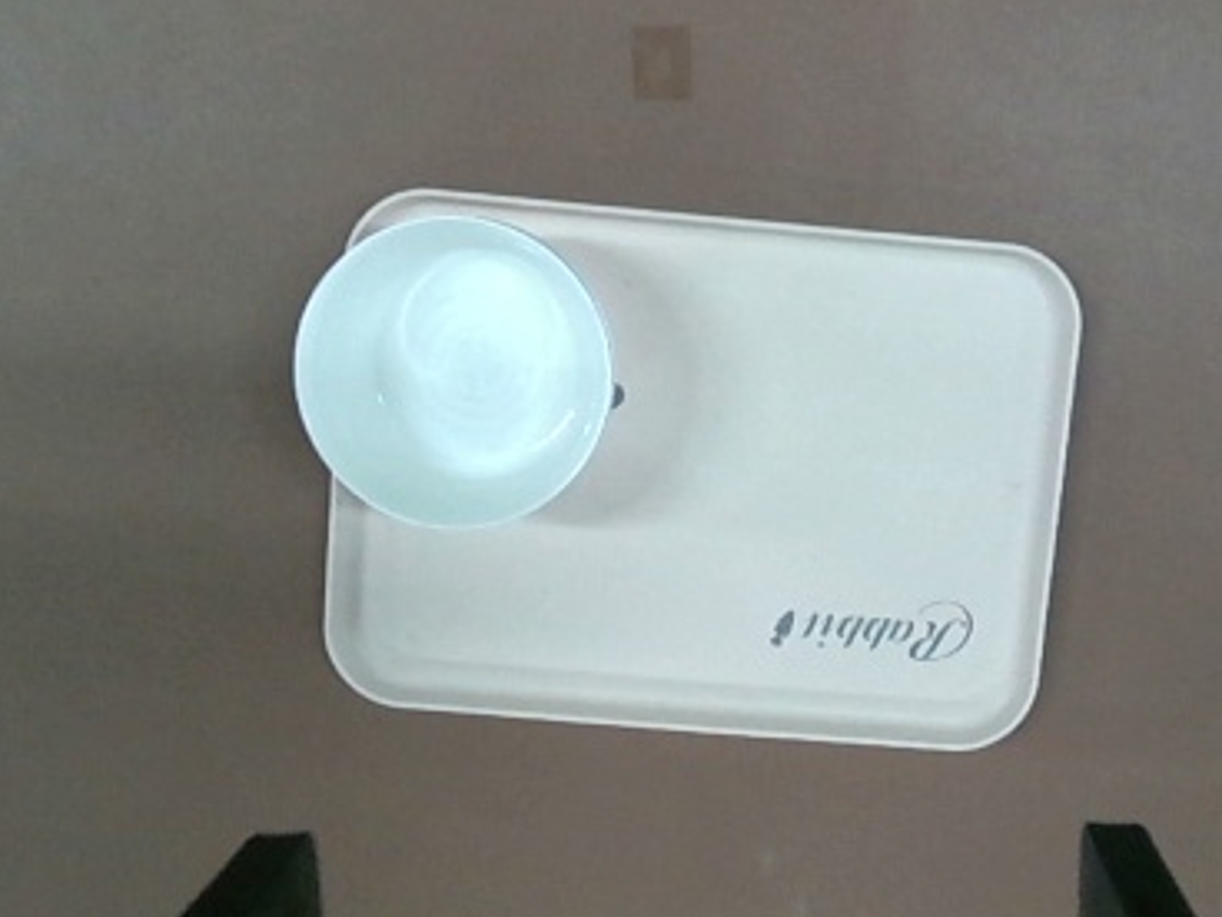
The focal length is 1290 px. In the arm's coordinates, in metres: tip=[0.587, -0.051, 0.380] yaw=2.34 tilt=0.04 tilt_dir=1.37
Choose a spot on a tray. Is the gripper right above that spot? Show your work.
Tray: pixel (811, 423)
Spot straight below the gripper: (741, 400)
Gap right in the image ≈ 0.030 m
Gap up in the image ≈ -0.011 m
Image right, in the arm's axes = (cos(yaw), sin(yaw)) = (cos(2.34), sin(2.34)) = (-0.696, 0.718)
Image up, in the arm's axes = (-sin(yaw), cos(yaw)) = (-0.718, -0.696)
Move = gap right * image right + gap up * image up = 0.030 * (-0.696, 0.718) + (-0.011) * (-0.718, -0.696) = (-0.013, 0.029) m
New position = tip + move = (0.587, -0.051) + (-0.013, 0.029) = (0.574, -0.022) m
Length of the move = sqrt((-0.013)^2 + 0.029^2) = 0.032 m
Lined up (within 0.02 m)? 0.032 >= 0.02, so no
